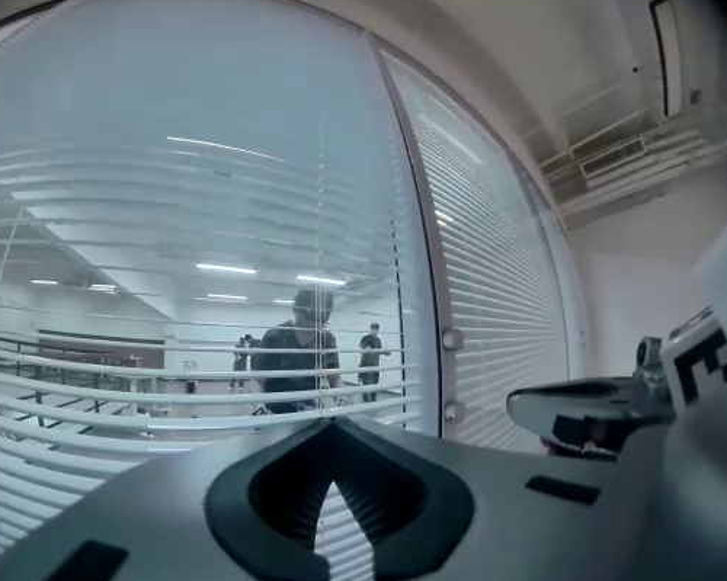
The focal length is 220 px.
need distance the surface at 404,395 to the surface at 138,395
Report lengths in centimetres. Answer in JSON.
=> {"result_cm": 28.2}
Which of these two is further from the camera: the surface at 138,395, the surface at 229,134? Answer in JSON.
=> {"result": "surface at 229,134"}
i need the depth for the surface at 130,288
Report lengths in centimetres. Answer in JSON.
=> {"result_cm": 12.5}
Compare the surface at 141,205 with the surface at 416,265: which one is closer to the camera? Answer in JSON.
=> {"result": "surface at 141,205"}
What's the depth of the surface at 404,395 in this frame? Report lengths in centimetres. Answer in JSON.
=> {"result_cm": 25.9}
